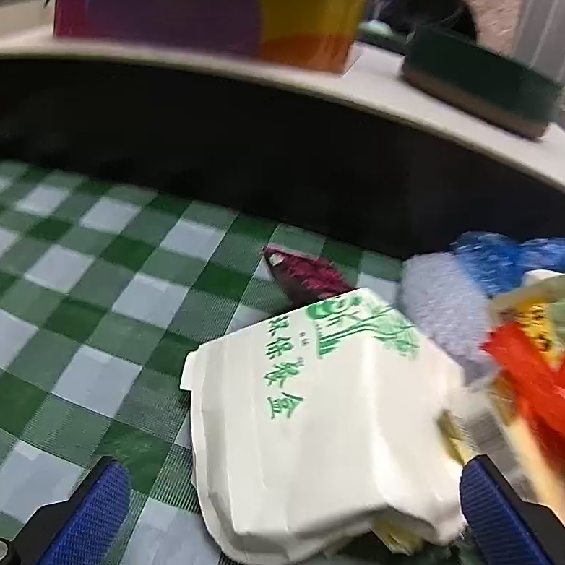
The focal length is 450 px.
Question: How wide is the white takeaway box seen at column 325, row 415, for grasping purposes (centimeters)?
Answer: 10.9 cm

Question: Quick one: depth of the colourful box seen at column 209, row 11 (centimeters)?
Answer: 23.4 cm

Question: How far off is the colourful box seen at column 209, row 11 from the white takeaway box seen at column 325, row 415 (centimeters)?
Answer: 26.7 cm

